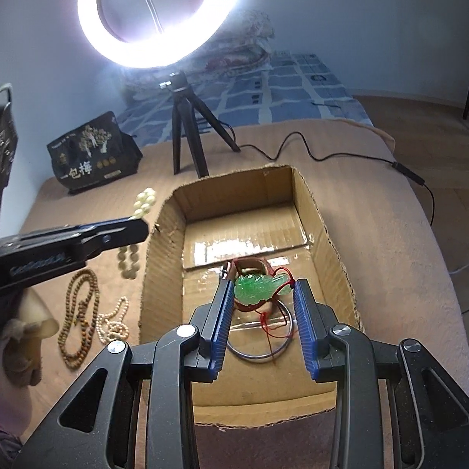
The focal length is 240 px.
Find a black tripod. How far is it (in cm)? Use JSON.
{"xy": [186, 100], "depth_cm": 30.2}
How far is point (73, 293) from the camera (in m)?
0.28
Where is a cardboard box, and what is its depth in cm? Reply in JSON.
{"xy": [263, 211], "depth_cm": 31.8}
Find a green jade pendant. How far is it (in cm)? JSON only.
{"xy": [252, 289], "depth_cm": 12.2}
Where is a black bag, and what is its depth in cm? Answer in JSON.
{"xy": [92, 156], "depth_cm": 41.2}
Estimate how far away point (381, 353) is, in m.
0.07
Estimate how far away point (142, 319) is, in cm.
17.8
